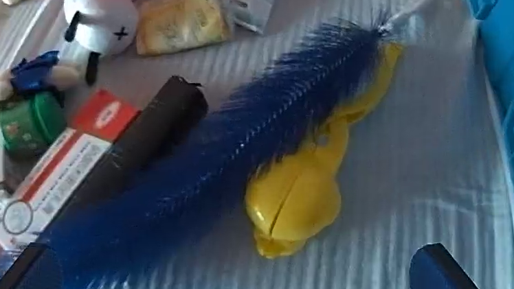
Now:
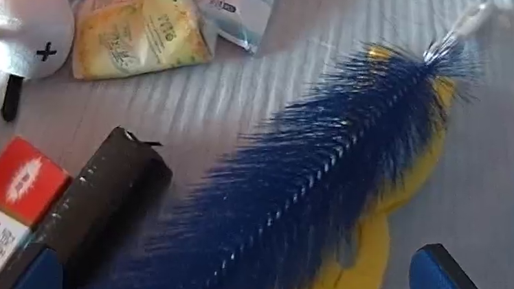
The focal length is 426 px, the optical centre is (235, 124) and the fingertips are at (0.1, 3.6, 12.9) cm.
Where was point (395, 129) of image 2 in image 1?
[353, 70]
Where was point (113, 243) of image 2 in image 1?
[170, 146]
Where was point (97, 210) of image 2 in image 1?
[160, 125]
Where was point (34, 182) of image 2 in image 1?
[115, 114]
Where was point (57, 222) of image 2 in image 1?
[133, 135]
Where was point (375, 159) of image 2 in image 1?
[339, 88]
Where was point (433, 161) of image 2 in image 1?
[382, 90]
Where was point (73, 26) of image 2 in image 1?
[138, 18]
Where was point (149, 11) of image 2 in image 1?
[189, 7]
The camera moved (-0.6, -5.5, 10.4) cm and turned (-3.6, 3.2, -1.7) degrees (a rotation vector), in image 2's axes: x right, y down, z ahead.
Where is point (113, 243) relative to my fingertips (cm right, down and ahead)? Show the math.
In image 1: (170, 146)
Lens distortion: small
Without the rotation = (170, 146) rotated by (3.6, -3.2, 1.7) degrees = (145, 117)
Parallax in y = 117 − 243 = -126 px
Pixels from centre = 117 − 124 = -7 px
Depth = (focal length × move down − pixels from centre × move ahead) / parallax = (426 × (-5.5) − (-7) × 10.4) / (-126) = (-2343 − (-72.8)) / (-126) = -2270.2 / (-126) = 18.0 cm
Right of the camera ≈ -5.5 cm
Down from the camera ≈ 5.3 cm
From the fingertips = (right, down, depth) − fingertips = (-5.5, 5.3, 18.0) − (0.1, 3.6, 12.9) = (-5.6, 1.7, 5.1) cm
Between the fingers? no
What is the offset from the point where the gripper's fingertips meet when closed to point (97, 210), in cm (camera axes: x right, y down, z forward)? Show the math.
In image 1: (160, 125)
Lens distortion: small
Without the rotation = (160, 125) rotated by (3.6, -3.2, 1.7) degrees = (135, 95)
Parallax in y = 95 − 210 = -115 px
Pixels from centre = 95 − 124 = -29 px
Depth = (focal length × move down − pixels from centre × move ahead) / parallax = (426 × (-5.5) − (-29) × 10.4) / (-115) = (-2343 − (-301.6)) / (-115) = -2041.4 / (-115) = 17.8 cm
Right of the camera ≈ -6.1 cm
Down from the camera ≈ 3.8 cm
From the fingertips = (right, down, depth) − fingertips = (-6.1, 3.8, 17.8) − (0.1, 3.6, 12.9) = (-6.2, 0.2, 4.9) cm
Between the fingers? no
